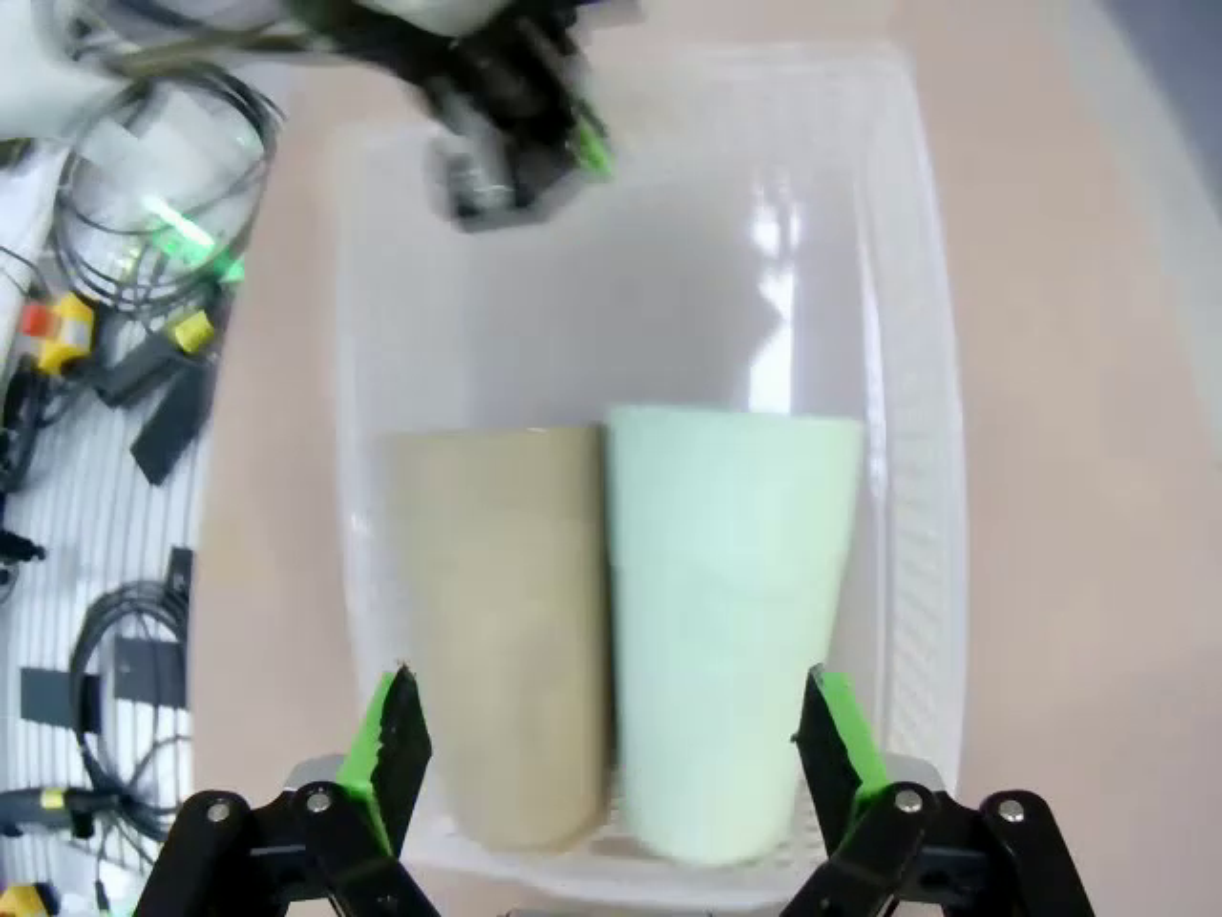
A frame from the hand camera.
the brown cup at x=501, y=633 grasp width (inches) ... 2.8
real distance the mint cup at x=734, y=619 to the brown cup at x=501, y=633 (inches) ... 3.2
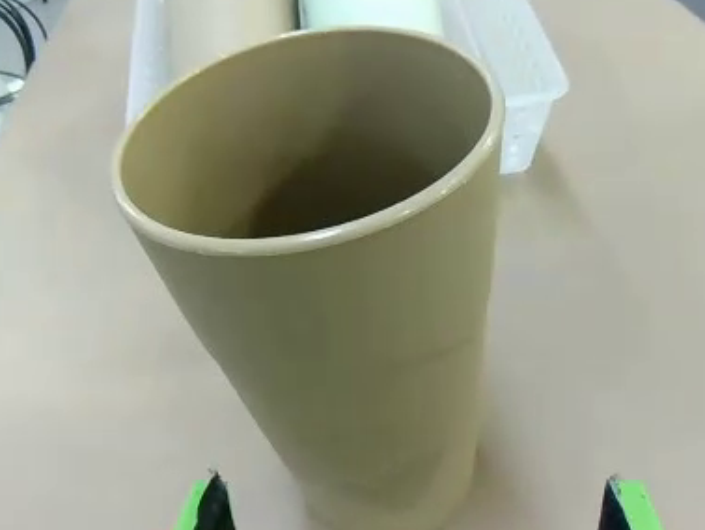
the cup grasp width (inches) ... 2.9
